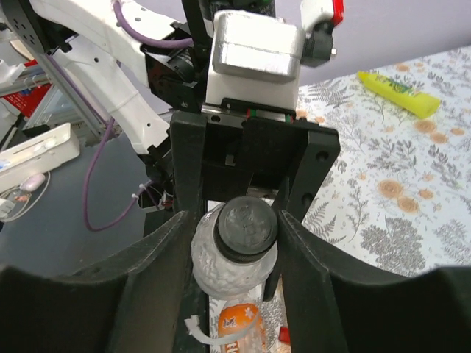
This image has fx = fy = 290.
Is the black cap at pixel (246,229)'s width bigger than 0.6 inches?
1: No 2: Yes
2
